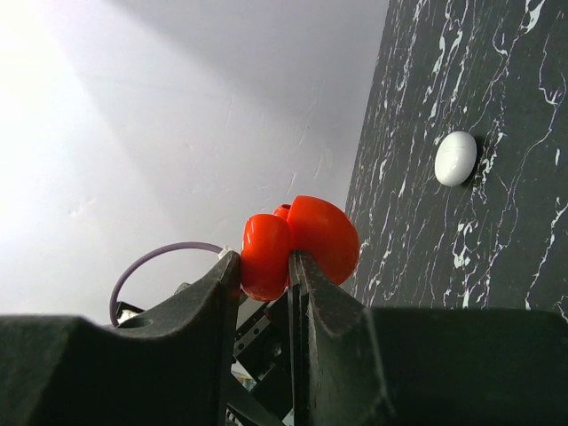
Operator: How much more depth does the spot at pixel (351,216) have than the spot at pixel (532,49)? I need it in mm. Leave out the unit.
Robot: 533
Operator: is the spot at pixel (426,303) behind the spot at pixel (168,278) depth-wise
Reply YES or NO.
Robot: NO
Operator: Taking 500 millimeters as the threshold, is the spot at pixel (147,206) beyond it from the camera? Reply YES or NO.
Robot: YES
